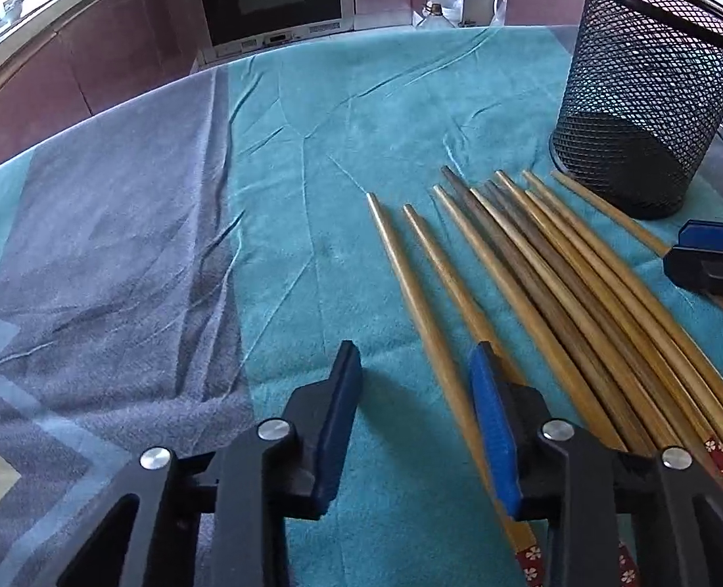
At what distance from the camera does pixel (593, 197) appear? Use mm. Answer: Looks like 146 mm.
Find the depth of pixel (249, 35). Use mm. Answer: Close to 1733 mm.
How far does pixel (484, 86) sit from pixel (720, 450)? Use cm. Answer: 21.3 cm
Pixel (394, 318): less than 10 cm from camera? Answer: No
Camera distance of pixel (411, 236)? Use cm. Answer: Estimated at 14.6 cm.
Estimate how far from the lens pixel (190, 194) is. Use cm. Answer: Roughly 16.8 cm.
